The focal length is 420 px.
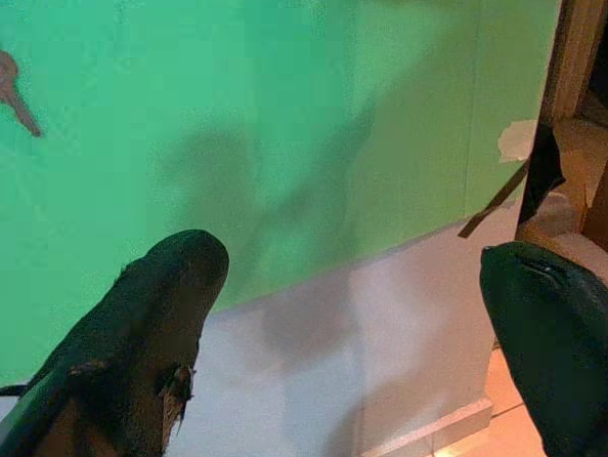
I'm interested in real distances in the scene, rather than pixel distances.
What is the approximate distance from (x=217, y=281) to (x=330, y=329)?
1.345 feet

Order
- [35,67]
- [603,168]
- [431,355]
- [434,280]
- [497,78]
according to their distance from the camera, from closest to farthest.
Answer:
[35,67] → [497,78] → [434,280] → [431,355] → [603,168]

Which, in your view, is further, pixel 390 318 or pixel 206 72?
pixel 390 318

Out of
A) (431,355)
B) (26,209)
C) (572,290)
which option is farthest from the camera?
(431,355)

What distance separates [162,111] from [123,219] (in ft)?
0.308

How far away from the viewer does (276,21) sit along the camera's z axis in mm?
272

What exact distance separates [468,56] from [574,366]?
1.061 feet

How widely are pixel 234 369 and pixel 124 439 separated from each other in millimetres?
440

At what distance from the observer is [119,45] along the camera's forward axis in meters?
0.254

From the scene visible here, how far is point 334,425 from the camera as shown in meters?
0.658

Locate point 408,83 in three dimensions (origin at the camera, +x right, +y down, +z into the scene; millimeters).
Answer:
(84, -117, 329)

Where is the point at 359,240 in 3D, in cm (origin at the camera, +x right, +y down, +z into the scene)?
(5.6, 1.2, 41.6)

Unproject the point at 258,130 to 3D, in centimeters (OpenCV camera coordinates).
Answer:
(-3.4, -7.4, 31.4)

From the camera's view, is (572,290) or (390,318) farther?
(390,318)

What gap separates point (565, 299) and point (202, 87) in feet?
0.868

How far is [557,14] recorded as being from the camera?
33.6 cm

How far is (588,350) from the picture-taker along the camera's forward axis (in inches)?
2.54

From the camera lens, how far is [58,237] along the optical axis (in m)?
0.316

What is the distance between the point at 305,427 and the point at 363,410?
0.101 m

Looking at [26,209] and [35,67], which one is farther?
[26,209]

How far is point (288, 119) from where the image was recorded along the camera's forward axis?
31.5 cm

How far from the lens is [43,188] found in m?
0.290

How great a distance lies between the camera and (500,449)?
72.9cm
